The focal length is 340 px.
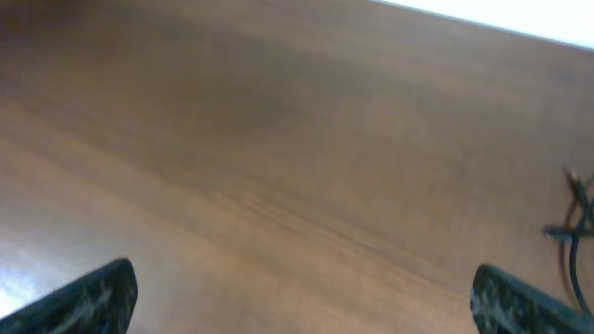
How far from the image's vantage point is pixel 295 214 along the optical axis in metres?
0.44

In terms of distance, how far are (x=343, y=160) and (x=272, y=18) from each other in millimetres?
302

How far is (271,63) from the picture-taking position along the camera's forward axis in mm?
552

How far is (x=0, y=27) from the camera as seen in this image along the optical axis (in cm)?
66.9

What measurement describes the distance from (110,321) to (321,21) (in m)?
0.58

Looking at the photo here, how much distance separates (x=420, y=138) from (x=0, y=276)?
1.922 feet

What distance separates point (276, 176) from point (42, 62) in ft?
1.62

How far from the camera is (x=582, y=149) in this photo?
43.0 cm

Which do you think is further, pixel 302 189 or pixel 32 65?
pixel 32 65

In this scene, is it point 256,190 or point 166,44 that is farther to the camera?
point 166,44

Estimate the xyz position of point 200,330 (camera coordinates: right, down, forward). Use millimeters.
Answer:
(-111, 188, 400)

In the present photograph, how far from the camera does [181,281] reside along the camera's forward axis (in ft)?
1.40

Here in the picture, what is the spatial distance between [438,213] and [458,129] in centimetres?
12.7

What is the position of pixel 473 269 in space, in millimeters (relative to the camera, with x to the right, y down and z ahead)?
(204, 118, 390)

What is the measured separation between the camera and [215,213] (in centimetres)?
45.7

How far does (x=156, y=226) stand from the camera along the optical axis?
46.0 cm

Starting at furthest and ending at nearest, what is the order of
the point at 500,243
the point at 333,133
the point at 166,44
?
the point at 166,44, the point at 333,133, the point at 500,243

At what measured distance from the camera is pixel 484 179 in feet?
1.41

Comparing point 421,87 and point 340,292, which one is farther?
point 421,87

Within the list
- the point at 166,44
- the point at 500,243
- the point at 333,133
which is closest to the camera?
the point at 500,243

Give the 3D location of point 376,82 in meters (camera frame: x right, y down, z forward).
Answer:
(0.121, -0.128, 0.511)

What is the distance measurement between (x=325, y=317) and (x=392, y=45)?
1.348 feet

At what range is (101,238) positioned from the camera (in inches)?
18.21
